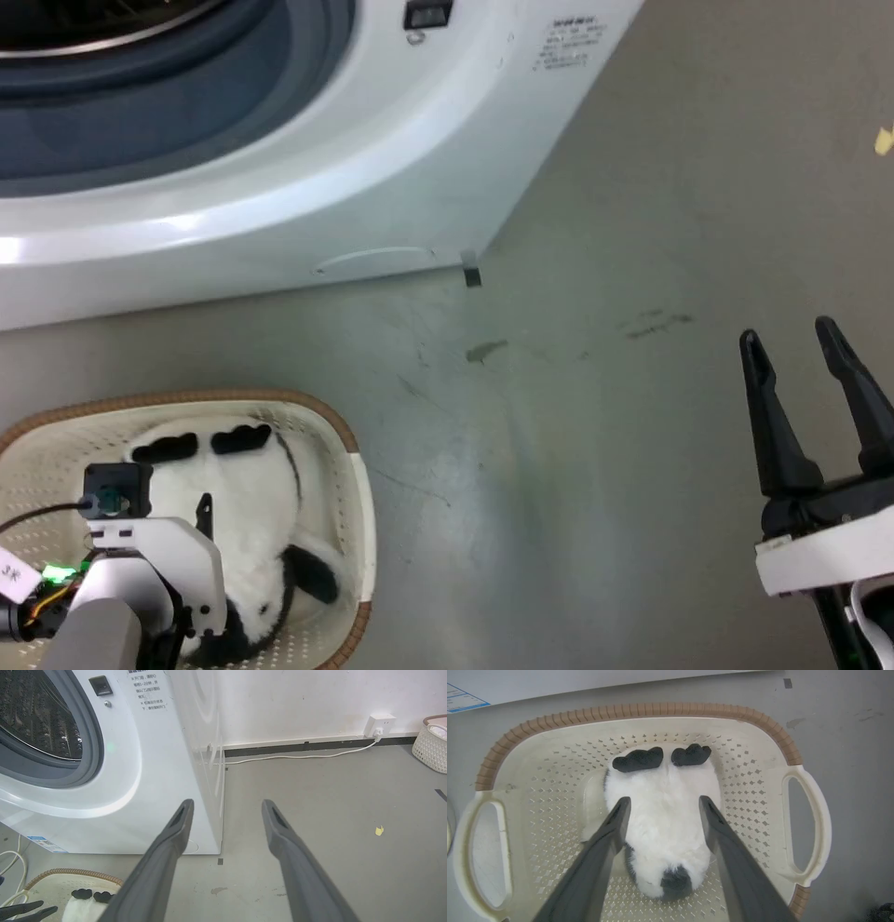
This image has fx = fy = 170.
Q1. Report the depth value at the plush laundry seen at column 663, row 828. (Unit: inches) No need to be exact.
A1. 7 inches

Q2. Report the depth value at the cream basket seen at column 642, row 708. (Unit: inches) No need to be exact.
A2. 6 inches

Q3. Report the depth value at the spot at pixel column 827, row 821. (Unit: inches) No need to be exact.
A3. 5 inches

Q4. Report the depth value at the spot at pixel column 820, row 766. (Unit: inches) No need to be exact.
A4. 13 inches

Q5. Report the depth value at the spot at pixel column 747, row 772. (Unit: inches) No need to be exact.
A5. 8 inches

